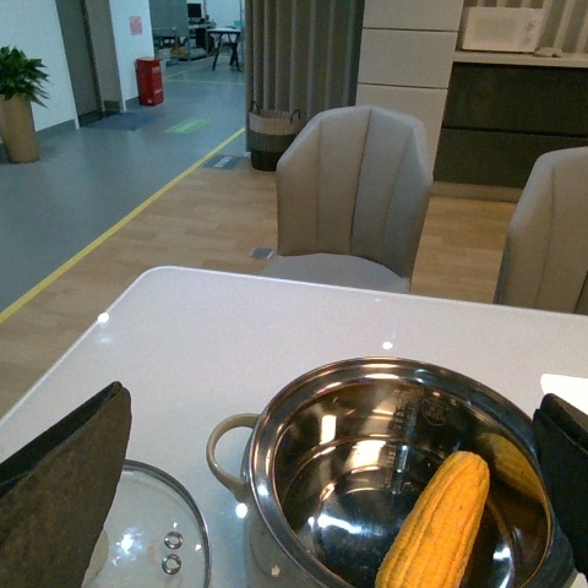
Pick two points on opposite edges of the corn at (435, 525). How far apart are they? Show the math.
True size ≈ 4.6 cm
Opposite edges: (410, 513), (473, 544)
Size in the image = √((473 - 410)² + (544 - 513)²) = 70 px
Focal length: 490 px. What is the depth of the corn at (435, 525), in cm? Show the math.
Depth = focal length × true size / size in the image = 490 × 4.6 / 70 = 32.2 cm
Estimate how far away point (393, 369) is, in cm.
44.1
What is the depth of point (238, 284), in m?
0.874
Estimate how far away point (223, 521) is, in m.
0.456
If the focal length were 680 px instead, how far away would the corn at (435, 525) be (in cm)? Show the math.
Depth = focal length × true size / size in the image = 680 × 4.6 / 70 = 44.7 cm
